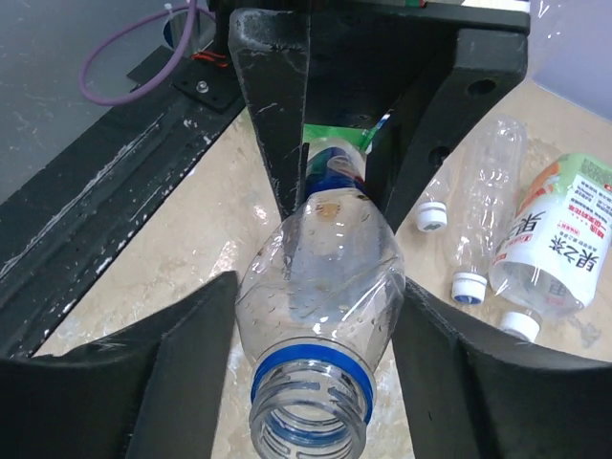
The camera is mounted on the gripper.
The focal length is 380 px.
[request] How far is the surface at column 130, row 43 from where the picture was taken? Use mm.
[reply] 447 millimetres
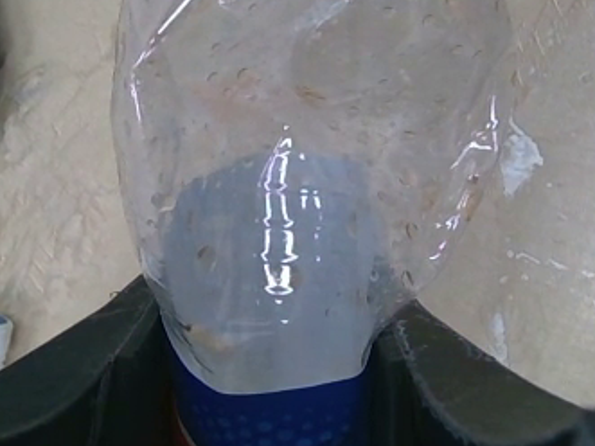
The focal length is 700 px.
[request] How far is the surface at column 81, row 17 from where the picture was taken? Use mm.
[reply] 303 millimetres
